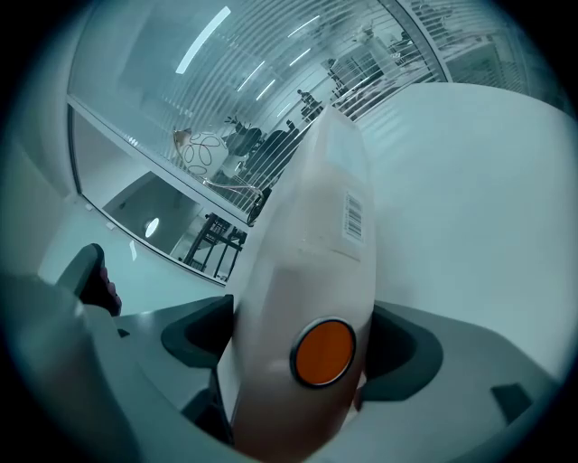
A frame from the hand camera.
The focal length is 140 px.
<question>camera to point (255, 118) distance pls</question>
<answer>37.1cm</answer>
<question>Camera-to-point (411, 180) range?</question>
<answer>12.6cm</answer>
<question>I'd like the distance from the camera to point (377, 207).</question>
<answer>15.3cm</answer>
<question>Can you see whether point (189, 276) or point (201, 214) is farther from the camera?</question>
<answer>Point (201, 214)</answer>
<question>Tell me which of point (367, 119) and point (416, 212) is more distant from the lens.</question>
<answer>Point (367, 119)</answer>
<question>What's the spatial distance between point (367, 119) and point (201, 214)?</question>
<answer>538.8cm</answer>
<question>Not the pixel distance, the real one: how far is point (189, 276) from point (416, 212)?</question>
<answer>147.8cm</answer>
